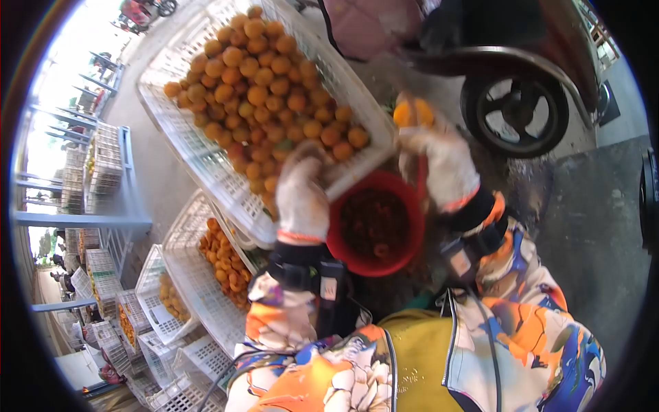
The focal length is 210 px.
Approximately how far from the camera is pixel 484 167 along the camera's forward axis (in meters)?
0.690

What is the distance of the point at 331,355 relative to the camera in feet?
0.714

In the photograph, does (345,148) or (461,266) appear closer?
(461,266)

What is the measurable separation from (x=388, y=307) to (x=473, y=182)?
0.677 metres

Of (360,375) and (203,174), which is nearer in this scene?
(360,375)

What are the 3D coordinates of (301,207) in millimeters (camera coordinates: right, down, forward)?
(-45, 6, 264)

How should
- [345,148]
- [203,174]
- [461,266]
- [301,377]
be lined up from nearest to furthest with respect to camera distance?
1. [301,377]
2. [461,266]
3. [203,174]
4. [345,148]

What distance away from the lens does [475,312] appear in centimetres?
21.8

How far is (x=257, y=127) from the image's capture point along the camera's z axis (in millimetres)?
535

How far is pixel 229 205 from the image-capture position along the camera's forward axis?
0.390 meters

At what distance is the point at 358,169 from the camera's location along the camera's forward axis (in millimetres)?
394

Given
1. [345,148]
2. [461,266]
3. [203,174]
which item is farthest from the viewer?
[345,148]

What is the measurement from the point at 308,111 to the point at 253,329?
0.491 meters

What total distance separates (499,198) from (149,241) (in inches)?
68.30

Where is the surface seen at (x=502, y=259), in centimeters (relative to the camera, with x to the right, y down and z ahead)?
(21.3, 7.3, 20.0)

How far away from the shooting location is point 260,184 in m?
0.522

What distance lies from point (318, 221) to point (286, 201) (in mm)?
50

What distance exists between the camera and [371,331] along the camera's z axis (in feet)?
0.843

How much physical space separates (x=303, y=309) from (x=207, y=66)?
541 mm

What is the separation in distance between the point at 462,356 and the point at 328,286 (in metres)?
0.192

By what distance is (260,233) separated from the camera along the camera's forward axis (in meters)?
0.421

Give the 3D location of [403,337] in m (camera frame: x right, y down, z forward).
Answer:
(0.089, 0.180, 0.228)
